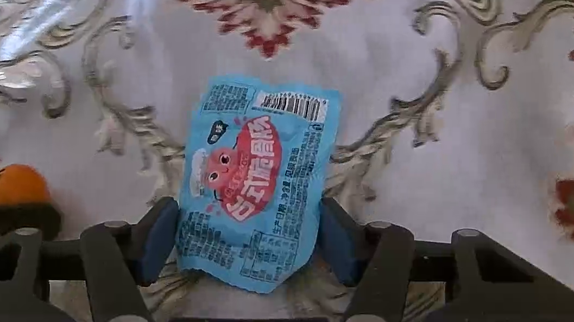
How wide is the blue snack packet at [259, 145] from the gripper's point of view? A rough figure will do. 50 millimeters
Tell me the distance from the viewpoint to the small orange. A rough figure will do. 163 millimeters
